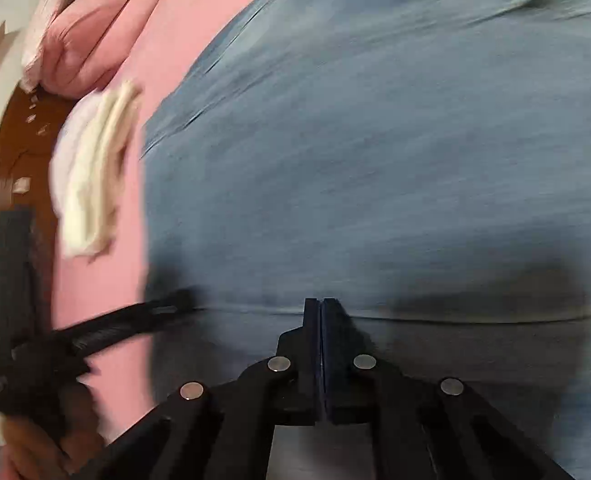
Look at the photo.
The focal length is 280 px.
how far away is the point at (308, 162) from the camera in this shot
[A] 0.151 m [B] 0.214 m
A

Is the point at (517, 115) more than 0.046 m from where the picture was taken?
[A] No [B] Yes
B

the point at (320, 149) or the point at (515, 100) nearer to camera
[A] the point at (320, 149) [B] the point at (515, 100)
B

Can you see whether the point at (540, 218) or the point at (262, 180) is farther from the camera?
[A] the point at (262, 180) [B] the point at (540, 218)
A

